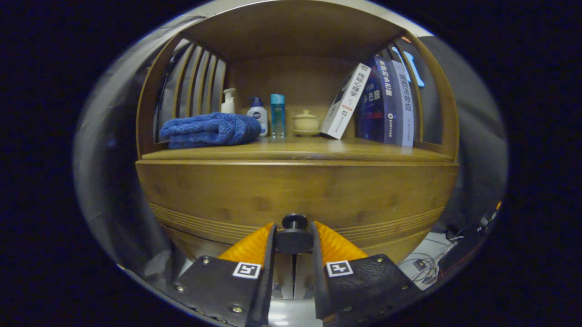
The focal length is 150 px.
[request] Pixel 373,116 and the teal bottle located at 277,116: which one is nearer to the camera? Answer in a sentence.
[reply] Out of pixel 373,116 and the teal bottle located at 277,116, closest to the camera is pixel 373,116.
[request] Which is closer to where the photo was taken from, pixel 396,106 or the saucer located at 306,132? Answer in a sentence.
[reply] Between pixel 396,106 and the saucer located at 306,132, the one more in the foreground is pixel 396,106.
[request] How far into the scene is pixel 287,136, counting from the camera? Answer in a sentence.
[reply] Looking through the camera, pixel 287,136 is about 448 mm away.
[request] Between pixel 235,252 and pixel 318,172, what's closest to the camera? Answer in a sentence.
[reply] Out of pixel 235,252 and pixel 318,172, closest to the camera is pixel 235,252.
